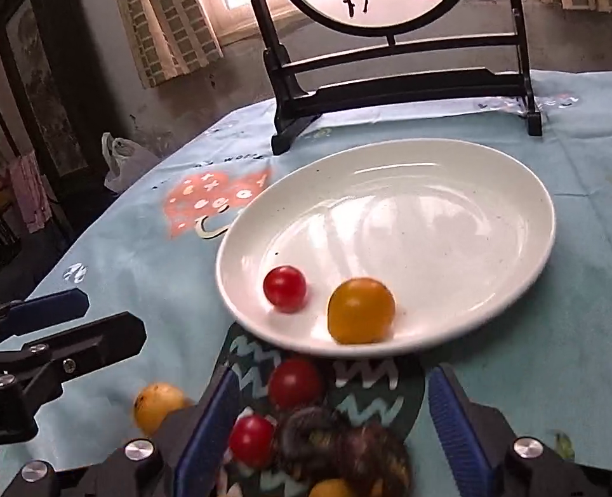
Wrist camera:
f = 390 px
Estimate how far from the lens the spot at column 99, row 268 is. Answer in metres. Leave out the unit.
0.43
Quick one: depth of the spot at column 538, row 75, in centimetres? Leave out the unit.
51
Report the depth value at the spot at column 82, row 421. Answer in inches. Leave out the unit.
10
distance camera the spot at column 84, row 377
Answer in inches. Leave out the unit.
11
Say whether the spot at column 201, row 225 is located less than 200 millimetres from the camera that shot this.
No
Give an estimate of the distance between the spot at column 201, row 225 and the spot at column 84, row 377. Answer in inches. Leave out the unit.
8
